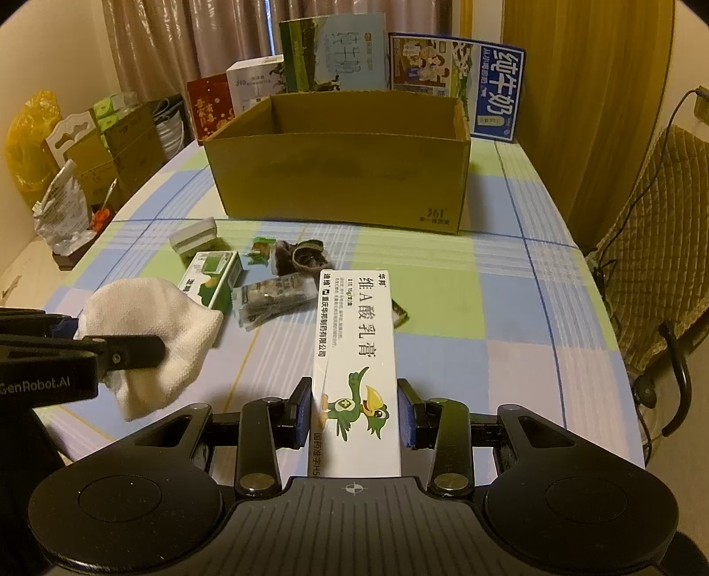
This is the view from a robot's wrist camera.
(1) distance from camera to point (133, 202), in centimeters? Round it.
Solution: About 55 centimeters.
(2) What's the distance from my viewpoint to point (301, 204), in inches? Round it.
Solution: The depth is 17 inches.
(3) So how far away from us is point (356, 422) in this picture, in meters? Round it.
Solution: Around 0.12 meters.
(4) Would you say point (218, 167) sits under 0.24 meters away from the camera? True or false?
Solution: False.
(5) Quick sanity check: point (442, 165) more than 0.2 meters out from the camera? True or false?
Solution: True.
